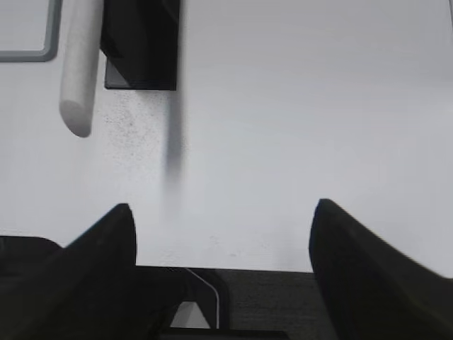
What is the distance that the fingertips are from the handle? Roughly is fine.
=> 17 cm
